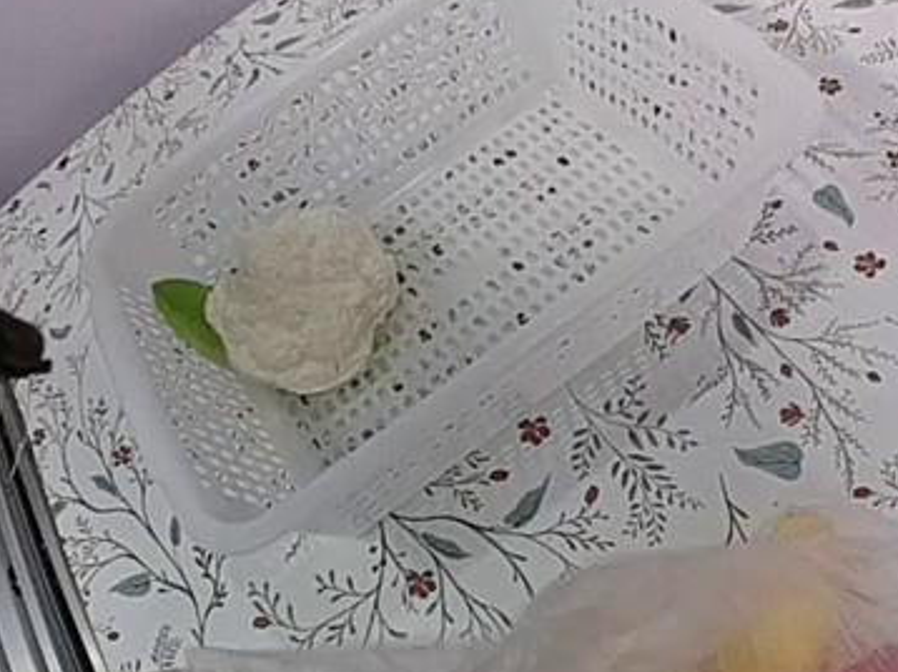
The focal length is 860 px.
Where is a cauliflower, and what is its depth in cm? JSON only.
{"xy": [302, 297], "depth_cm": 43.1}
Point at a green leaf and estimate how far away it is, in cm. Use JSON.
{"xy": [181, 299], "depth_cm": 46.7}
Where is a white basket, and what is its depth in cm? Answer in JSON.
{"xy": [560, 136], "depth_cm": 51.2}
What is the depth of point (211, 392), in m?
0.451
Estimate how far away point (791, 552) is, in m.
0.349
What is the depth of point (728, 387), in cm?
40.7
